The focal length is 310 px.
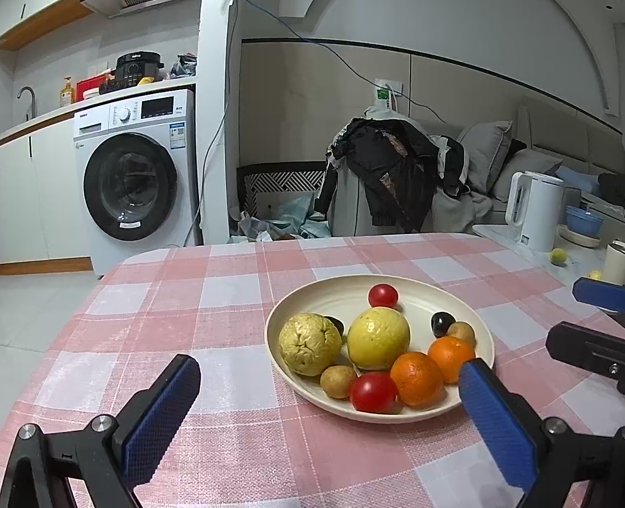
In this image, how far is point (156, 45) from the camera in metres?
1.407

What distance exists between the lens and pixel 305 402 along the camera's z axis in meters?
0.209

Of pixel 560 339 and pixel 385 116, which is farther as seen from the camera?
pixel 385 116

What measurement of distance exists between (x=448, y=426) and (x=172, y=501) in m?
0.188

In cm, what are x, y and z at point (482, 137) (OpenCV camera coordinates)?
(87.4, -61.6, 135.2)

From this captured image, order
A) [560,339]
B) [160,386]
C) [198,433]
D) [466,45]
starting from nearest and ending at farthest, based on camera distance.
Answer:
[160,386], [560,339], [198,433], [466,45]

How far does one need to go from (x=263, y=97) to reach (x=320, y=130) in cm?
39.0

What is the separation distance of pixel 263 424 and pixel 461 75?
221.4 cm

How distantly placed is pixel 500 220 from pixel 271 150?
129.6 centimetres

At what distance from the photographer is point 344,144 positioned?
1.160 meters

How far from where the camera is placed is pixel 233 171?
146.5 centimetres

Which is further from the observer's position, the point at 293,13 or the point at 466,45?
the point at 466,45

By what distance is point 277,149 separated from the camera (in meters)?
1.745

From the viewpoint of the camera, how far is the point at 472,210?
3.834 ft

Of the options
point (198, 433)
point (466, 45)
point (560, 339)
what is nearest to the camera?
point (560, 339)

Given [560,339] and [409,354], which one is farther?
[409,354]

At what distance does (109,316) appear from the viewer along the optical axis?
296mm

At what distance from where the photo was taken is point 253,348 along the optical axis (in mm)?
266

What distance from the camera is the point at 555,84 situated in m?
1.712

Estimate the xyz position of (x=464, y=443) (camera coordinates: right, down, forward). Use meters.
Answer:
(0.102, 0.128, 0.162)

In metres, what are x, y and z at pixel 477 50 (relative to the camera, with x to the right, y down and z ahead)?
(1.132, -1.454, 1.598)

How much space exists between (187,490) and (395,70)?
203.7cm

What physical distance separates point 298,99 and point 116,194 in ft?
3.643
